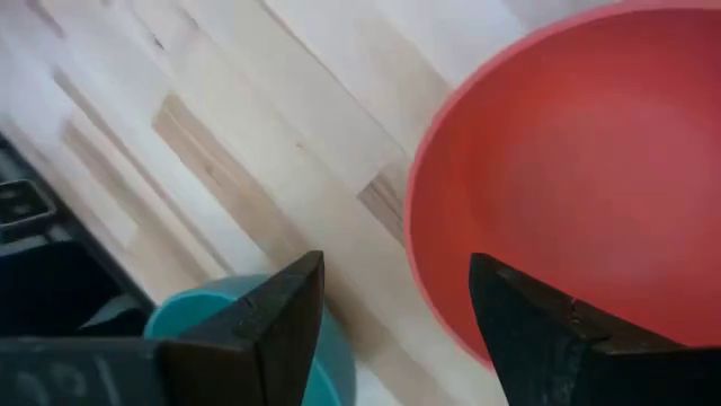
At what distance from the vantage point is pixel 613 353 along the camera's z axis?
2.10 inches

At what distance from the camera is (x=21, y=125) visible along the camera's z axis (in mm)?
332

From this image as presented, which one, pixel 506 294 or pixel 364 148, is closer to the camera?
pixel 506 294

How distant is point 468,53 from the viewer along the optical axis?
0.606 ft

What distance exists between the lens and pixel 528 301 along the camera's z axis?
2.92 inches

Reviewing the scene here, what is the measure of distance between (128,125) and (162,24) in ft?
0.283

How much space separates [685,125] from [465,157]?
85mm

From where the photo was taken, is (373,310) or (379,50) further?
(373,310)

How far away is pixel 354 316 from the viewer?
0.838 feet

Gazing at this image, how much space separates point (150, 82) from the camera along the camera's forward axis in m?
0.268

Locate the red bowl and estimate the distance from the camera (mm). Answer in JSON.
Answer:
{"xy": [563, 169], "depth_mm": 168}

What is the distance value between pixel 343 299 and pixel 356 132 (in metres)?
0.116

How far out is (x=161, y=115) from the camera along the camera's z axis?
0.273 m

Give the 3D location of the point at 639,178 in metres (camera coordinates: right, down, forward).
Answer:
(0.121, -0.011, 0.159)

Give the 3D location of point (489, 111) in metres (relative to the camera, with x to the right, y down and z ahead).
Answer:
(0.054, -0.040, 0.158)

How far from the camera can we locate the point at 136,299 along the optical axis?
330 millimetres

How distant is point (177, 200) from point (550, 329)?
28.8cm
